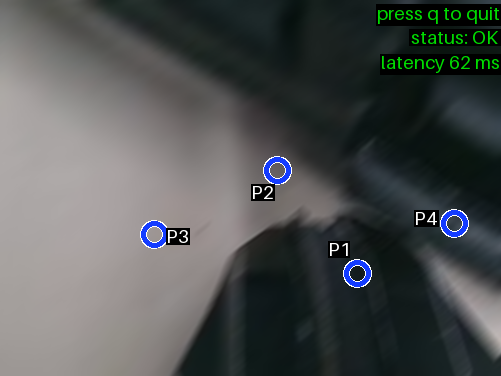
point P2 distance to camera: 122 millimetres
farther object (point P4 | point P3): Point P3
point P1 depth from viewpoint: 72 millimetres
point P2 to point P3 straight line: 23 millimetres
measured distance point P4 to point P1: 18 millimetres
